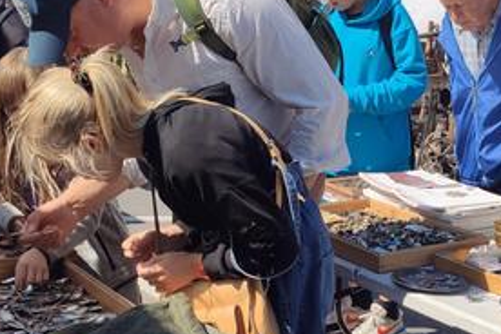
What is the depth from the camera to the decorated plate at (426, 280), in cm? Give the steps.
Edge pixels: (392, 280), (469, 285)
True size across the view ≈ 20.1 cm
Size in the image = sqrt((469 - 392)^2 + (285 - 280)^2) = 77 px
Focal length ≈ 860 px
Distance from the camera = focal length * true size / size in the image = 860 * 20.1 / 77 = 224.5 cm
